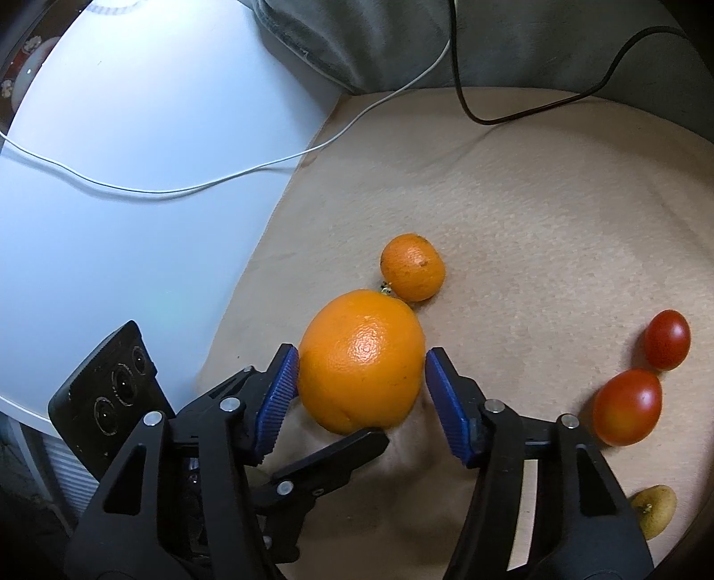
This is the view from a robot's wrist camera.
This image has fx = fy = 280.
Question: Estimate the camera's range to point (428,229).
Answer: 158 mm

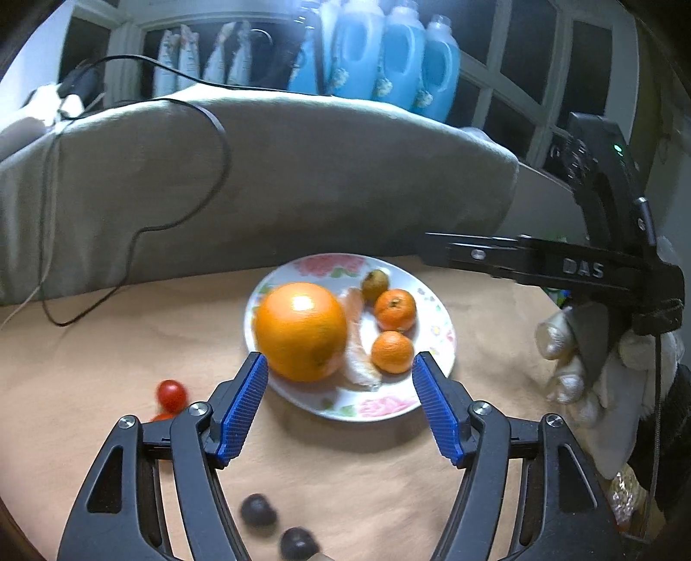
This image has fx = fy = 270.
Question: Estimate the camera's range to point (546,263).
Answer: 85 mm

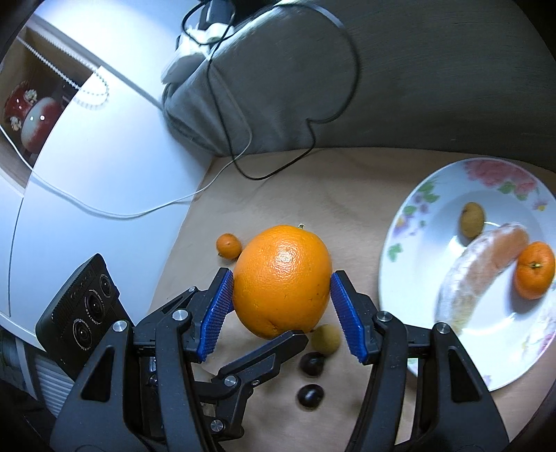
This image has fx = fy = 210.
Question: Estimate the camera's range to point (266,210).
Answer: 299 mm

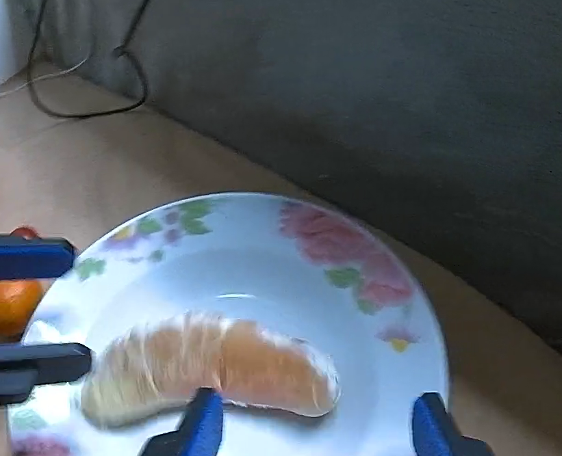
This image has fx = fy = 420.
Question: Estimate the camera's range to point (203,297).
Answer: 197 mm

